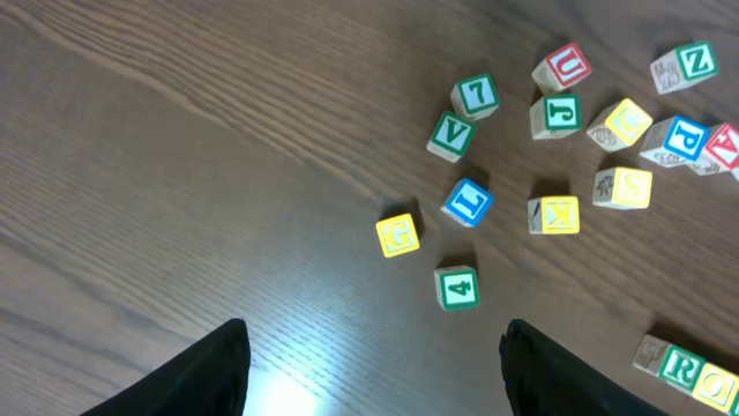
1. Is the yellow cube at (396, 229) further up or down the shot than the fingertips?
The yellow cube at (396, 229) is further up in the shot.
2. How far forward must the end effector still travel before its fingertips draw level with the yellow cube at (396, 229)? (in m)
About 0.200 m, forward only.
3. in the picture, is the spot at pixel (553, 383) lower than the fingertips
Yep.
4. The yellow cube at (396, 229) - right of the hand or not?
yep
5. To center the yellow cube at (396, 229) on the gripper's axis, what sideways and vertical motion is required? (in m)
Shift 0.020 m to the right and 0.079 m down.
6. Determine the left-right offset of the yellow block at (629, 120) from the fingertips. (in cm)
Looks like 21.4 cm to the right.
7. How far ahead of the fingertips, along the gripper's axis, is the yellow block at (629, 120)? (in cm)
Estimated 23.9 cm.
